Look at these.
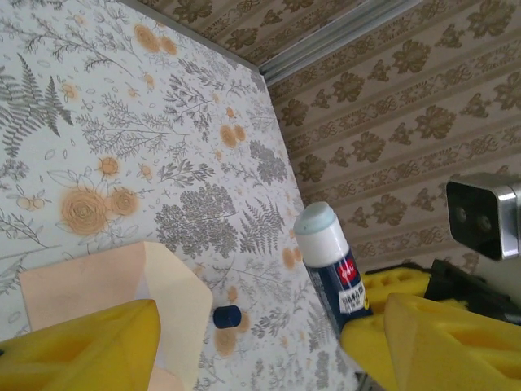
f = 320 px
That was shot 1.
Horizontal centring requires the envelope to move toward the right.
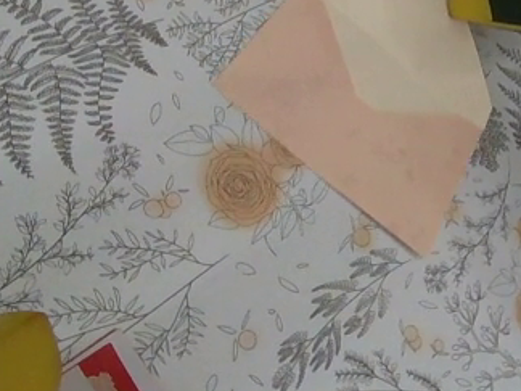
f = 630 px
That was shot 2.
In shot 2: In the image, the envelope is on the right.
